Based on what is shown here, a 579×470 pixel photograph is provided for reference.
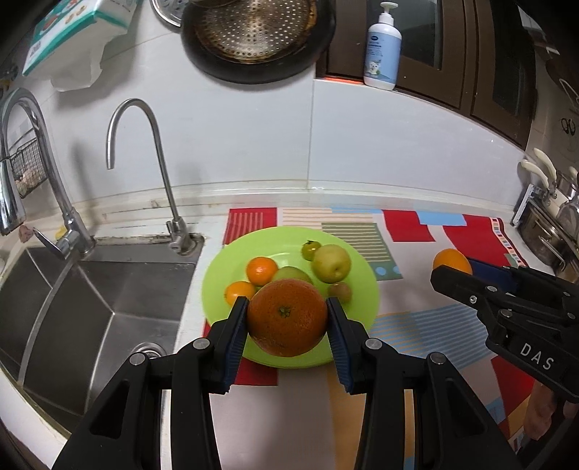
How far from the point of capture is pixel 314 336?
97 mm

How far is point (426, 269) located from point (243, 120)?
0.385 metres

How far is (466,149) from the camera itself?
338 mm

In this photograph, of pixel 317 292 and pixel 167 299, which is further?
pixel 167 299

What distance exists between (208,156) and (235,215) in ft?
0.388

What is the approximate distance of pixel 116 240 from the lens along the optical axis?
0.367 m

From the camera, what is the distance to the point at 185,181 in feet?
1.247

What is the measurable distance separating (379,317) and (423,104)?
0.376m

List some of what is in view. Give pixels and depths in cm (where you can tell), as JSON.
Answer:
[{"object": "green plate", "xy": [366, 285], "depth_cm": 27.0}, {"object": "lotion bottle", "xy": [383, 47]}, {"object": "steel sink", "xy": [90, 307]}]

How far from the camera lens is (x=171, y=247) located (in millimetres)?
315

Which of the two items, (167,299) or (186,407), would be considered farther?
(167,299)

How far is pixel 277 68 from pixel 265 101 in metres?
0.062

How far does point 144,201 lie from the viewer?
1.261ft

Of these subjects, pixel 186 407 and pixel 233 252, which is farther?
pixel 233 252

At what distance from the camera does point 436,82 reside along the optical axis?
30.2 cm

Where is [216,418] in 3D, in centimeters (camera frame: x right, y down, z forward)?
(-6.6, 16.1, 15.4)

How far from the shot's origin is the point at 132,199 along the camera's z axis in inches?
15.14

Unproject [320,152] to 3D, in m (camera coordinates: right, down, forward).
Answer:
(0.058, -0.163, 0.360)
